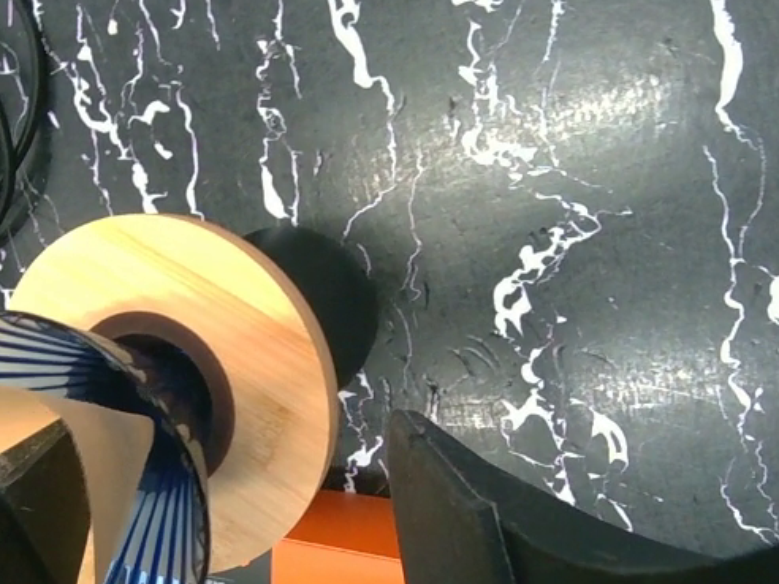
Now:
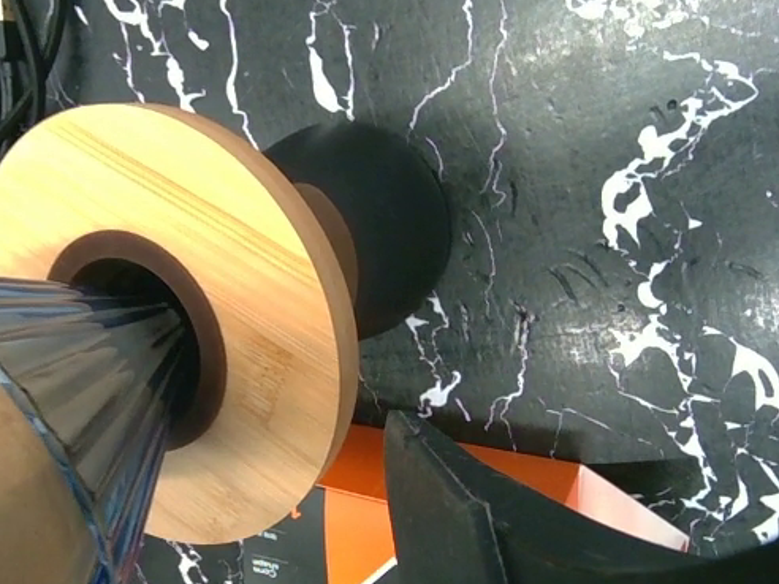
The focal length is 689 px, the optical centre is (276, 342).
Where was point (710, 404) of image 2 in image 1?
[577, 459]
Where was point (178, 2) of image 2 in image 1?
[146, 118]
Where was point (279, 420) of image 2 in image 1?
[277, 463]
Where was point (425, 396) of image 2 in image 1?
[352, 458]
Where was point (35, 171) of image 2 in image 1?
[75, 262]
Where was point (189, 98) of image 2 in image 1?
[151, 198]
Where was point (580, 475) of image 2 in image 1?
hidden
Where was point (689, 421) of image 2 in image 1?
[562, 474]
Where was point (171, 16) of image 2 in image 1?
[140, 129]
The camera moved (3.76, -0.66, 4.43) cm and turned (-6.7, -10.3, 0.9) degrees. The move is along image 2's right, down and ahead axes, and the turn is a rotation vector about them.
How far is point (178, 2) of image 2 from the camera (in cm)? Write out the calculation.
Same point in image 1: (146, 118)
Lens distortion: small
Without the rotation = (146, 118) rotated by (6.7, 10.3, -0.9) degrees = (264, 31)
Shift in x = 264 - 178 = 86 px
Pixels from centre = 264 - 276 = -12 px
Depth = (focal length · move right - pixels from centre · move ahead) / shift = (689 · 3.76 - (-12) · 4.43) / 86 = (2590.64 - (-53.16)) / 86 = 2643.8 / 86 = 30.7 cm
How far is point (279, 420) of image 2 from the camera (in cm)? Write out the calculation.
Same point in image 1: (277, 463)
Lens distortion: small
Without the rotation = (277, 463) rotated by (6.7, 10.3, -0.9) degrees = (403, 381)
Shift in x = 403 - 279 = 124 px
Pixels from centre = 403 - 276 = 127 px
Depth = (focal length · move right - pixels from centre · move ahead) / shift = (689 · 3.76 - 127 · 4.43) / 124 = (2590.64 - 562.61) / 124 = 2028.03 / 124 = 16.4 cm
